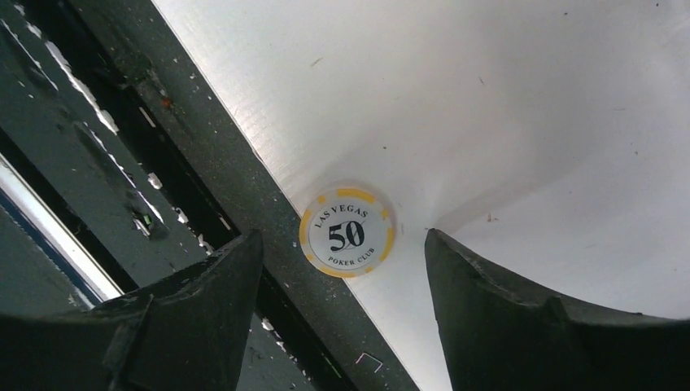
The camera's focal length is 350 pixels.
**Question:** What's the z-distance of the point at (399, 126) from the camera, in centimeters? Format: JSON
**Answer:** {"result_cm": 14.0}

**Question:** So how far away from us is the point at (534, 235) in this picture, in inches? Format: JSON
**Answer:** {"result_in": 6.0}

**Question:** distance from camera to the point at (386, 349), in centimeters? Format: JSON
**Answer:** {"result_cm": 18.9}

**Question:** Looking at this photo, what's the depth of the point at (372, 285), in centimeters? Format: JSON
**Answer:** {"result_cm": 15.9}

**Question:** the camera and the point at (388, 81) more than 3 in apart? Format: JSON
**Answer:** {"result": true}

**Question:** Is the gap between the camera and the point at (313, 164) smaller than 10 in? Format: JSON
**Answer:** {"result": true}

